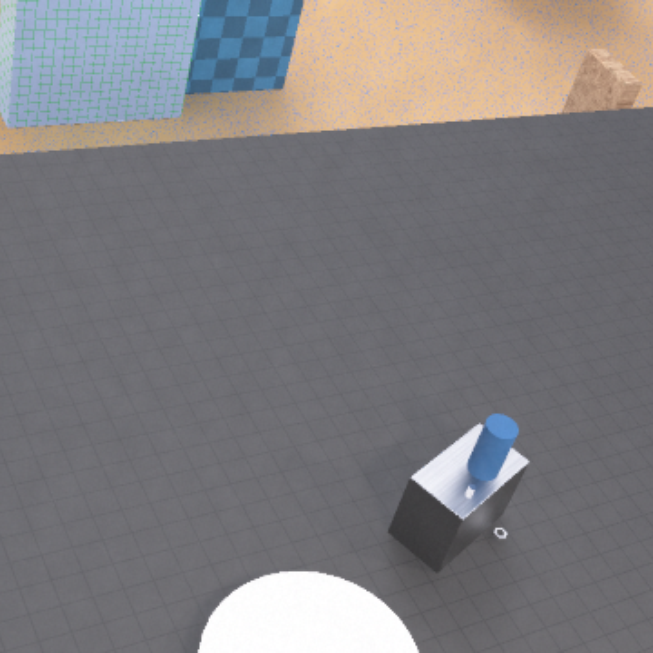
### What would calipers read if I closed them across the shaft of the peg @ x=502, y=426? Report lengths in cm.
about 2.4 cm

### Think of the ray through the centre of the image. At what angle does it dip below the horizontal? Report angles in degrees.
about 40 degrees

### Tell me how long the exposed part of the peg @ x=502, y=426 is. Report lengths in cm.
about 4.5 cm

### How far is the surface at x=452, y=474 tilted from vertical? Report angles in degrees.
about 90 degrees

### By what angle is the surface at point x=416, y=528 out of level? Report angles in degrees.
about 90 degrees

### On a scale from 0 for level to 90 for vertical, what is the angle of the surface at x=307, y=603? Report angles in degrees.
about 24 degrees

